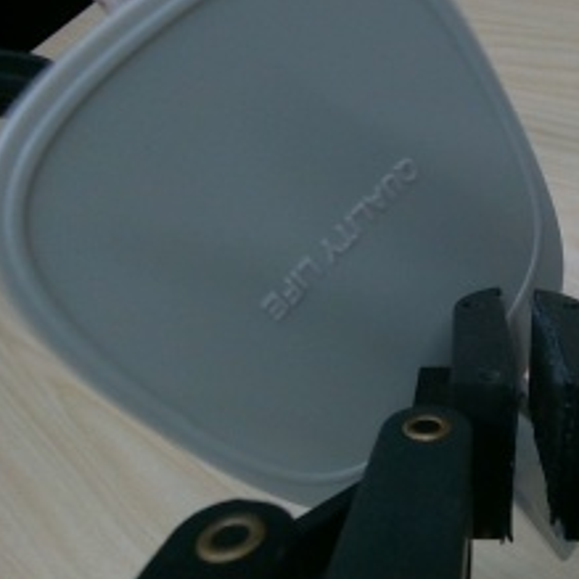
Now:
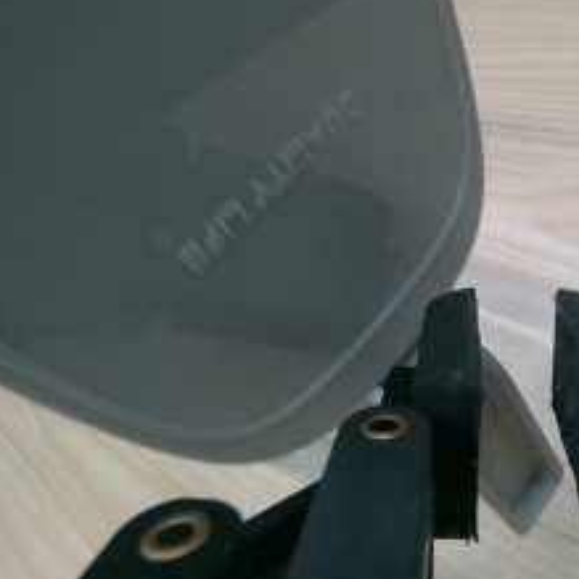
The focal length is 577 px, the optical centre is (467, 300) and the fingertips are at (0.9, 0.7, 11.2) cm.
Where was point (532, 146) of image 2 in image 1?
[566, 157]
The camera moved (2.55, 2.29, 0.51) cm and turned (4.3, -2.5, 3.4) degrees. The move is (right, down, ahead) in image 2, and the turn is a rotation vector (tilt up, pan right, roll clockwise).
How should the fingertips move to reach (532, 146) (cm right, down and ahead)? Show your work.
Same point in image 1: (566, 157)
Lens distortion: small
Without the rotation = (566, 157) rotated by (-4.3, 2.5, -3.4) degrees = (583, 195)
Disparity in x = 583 - 532 = 51 px
Pixels from centre = 583 - 467 = 116 px
Depth = (focal length * move right - pixels from centre * move ahead) / disparity = (577 * 2.55 - 116 * 0.51) / 51 = (1471.35 - 59.16) / 51 = 1412.19 / 51 = 27.7 cm
Right of the camera = (x - centre x) * depth / focal length = (532 - 467) * 27.7 / 577 = 3.1 cm
Down from the camera = (y - centre y) * depth / focal length = (146 - 300) * 27.7 / 577 = -7.4 cm
Offset = (right, down, depth) - fingertips = (3.1, -7.4, 27.7) - (0.9, 0.7, 11.2) = (2.2, -8.1, 16.5) cm
If I closed now, would that point be between the fingertips? no
